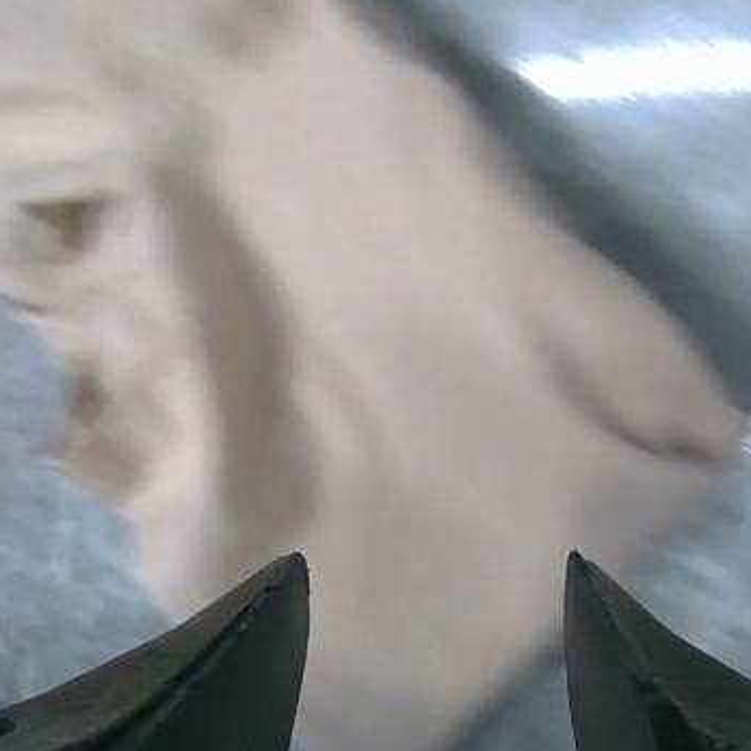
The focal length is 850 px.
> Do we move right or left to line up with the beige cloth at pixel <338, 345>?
Hmm, left.
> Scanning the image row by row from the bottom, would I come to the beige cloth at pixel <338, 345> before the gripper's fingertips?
No.
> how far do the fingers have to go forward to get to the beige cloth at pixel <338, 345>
Approx. 4.4 in.
